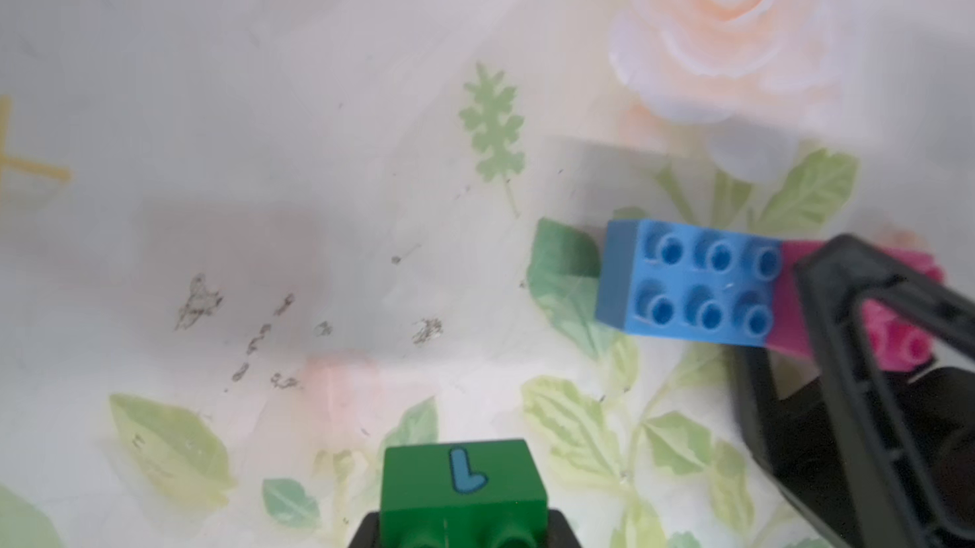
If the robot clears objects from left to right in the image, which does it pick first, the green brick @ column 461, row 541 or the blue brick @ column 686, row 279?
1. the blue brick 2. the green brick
2

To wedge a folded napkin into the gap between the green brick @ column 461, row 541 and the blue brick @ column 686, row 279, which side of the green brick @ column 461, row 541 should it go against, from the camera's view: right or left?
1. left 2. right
2

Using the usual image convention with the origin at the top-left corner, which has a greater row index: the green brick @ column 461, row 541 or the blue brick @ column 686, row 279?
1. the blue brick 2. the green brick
2

